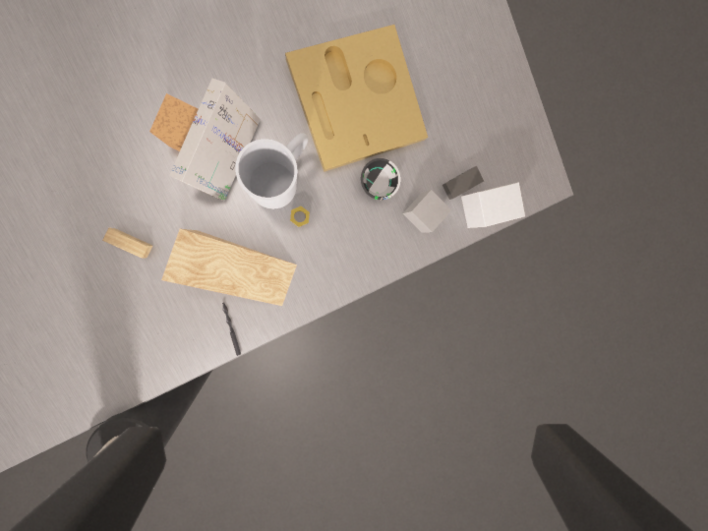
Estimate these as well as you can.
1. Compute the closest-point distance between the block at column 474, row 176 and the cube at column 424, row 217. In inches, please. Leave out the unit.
1
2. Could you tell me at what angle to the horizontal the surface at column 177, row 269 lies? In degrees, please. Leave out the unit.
29
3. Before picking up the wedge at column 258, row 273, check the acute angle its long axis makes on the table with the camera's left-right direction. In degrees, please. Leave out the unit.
20
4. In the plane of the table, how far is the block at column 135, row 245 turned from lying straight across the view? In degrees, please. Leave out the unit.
27
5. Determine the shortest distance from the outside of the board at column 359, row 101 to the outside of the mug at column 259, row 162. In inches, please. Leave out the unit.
1
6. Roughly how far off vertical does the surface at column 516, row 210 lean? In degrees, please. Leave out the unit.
90
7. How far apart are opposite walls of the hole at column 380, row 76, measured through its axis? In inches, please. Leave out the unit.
2
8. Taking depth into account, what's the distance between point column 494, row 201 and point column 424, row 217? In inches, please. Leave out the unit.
4
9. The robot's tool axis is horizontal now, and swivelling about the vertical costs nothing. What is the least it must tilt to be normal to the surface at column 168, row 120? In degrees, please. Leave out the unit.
90
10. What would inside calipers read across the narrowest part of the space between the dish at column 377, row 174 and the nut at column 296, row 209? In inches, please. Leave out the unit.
3
